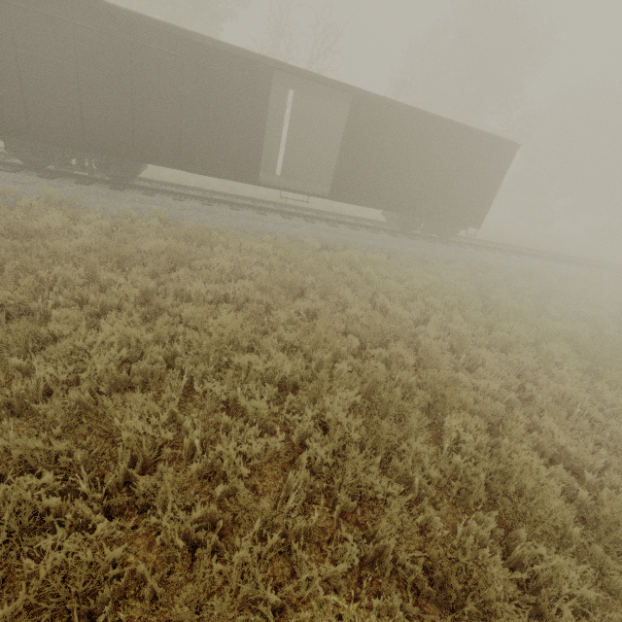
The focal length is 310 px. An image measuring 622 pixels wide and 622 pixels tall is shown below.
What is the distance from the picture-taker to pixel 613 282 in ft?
60.7

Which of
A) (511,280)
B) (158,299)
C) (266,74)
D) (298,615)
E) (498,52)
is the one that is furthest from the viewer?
(498,52)

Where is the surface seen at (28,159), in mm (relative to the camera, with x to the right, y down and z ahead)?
(-8738, -4677, 9625)

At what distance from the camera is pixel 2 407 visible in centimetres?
355

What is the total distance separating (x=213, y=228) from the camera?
10.5 m

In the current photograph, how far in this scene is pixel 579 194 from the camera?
105 feet

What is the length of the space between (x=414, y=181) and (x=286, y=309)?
31.1ft

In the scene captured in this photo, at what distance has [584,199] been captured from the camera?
3319 centimetres

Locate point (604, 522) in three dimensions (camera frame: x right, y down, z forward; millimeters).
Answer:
(3525, 2534, 3729)

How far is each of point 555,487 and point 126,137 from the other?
12.8 m

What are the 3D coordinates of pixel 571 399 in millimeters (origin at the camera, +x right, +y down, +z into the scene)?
(5041, 1718, 6008)

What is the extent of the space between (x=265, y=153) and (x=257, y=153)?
11.5ft

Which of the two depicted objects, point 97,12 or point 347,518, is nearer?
point 347,518

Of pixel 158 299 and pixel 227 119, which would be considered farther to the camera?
pixel 227 119

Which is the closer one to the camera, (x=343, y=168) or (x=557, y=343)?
(x=557, y=343)

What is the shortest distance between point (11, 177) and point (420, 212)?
14543mm

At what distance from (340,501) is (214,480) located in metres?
1.45

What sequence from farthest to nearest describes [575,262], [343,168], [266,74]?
[575,262]
[343,168]
[266,74]

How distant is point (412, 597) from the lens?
9.85 feet

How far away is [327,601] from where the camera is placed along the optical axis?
283cm

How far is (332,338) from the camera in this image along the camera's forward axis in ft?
19.2

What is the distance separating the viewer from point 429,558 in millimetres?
3340

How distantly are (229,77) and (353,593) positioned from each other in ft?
39.7
